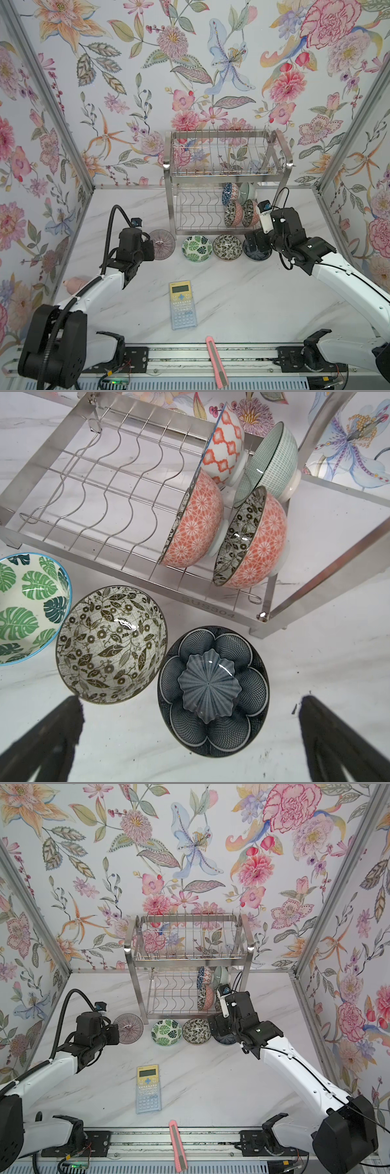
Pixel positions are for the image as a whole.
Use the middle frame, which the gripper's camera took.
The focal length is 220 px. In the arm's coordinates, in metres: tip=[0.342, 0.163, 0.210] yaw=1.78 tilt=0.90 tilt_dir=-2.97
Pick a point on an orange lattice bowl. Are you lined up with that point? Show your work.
Orange lattice bowl: pixel (223, 450)
Going straight down, the gripper lands at: (177, 698)
Offset right in the image: about 0.050 m
Offset up in the image: about 0.257 m
Image right, in the arm's axes = (cos(yaw), sin(yaw)) = (cos(1.78), sin(1.78)) = (-0.208, 0.978)
Image up, in the arm's axes = (-sin(yaw), cos(yaw)) = (-0.978, -0.208)
Move = offset right * image right + offset up * image up = 0.050 * (-0.208, 0.978) + 0.257 * (-0.978, -0.208) = (-0.262, -0.005) m
New position = tip + move = (0.342, 0.163) + (-0.262, -0.005) = (0.080, 0.158) m
Length of the move = sqrt((-0.262)^2 + (-0.005)^2) = 0.262 m
Lined up (within 0.02 m)? 0.262 >= 0.02, so no
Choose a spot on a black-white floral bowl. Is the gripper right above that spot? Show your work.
Black-white floral bowl: pixel (111, 644)
Going straight down, the gripper lands at: (177, 698)
Offset right in the image: about -0.085 m
Offset up in the image: about 0.057 m
Image right, in the arm's axes = (cos(yaw), sin(yaw)) = (cos(1.78), sin(1.78)) = (-0.208, 0.978)
Image up, in the arm's axes = (-sin(yaw), cos(yaw)) = (-0.978, -0.208)
Move = offset right * image right + offset up * image up = -0.085 * (-0.208, 0.978) + 0.057 * (-0.978, -0.208) = (-0.038, -0.095) m
New position = tip + move = (0.342, 0.163) + (-0.038, -0.095) = (0.304, 0.068) m
Length of the move = sqrt((-0.038)^2 + (-0.095)^2) = 0.102 m
Lined up (within 0.02 m)? 0.102 >= 0.02, so no
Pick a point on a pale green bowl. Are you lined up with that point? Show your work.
Pale green bowl: pixel (271, 461)
Going straight down, the gripper lands at: (177, 698)
Offset right in the image: about 0.103 m
Offset up in the image: about 0.235 m
Image right, in the arm's axes = (cos(yaw), sin(yaw)) = (cos(1.78), sin(1.78)) = (-0.208, 0.978)
Image up, in the arm's axes = (-sin(yaw), cos(yaw)) = (-0.978, -0.208)
Move = offset right * image right + offset up * image up = 0.103 * (-0.208, 0.978) + 0.235 * (-0.978, -0.208) = (-0.251, 0.052) m
New position = tip + move = (0.342, 0.163) + (-0.251, 0.052) = (0.091, 0.215) m
Length of the move = sqrt((-0.251)^2 + 0.052^2) = 0.256 m
Lined up (within 0.02 m)? 0.256 >= 0.02, so no
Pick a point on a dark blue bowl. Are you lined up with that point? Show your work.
Dark blue bowl: pixel (212, 692)
Going straight down, the gripper lands at: (177, 698)
Offset right in the image: about 0.040 m
Offset up in the image: about 0.005 m
Image right, in the arm's axes = (cos(yaw), sin(yaw)) = (cos(1.78), sin(1.78)) = (-0.208, 0.978)
Image up, in the arm's axes = (-sin(yaw), cos(yaw)) = (-0.978, -0.208)
Move = offset right * image right + offset up * image up = 0.040 * (-0.208, 0.978) + 0.005 * (-0.978, -0.208) = (-0.013, 0.038) m
New position = tip + move = (0.342, 0.163) + (-0.013, 0.038) = (0.329, 0.201) m
Length of the move = sqrt((-0.013)^2 + 0.038^2) = 0.040 m
Lined up (within 0.02 m)? 0.040 >= 0.02, so no
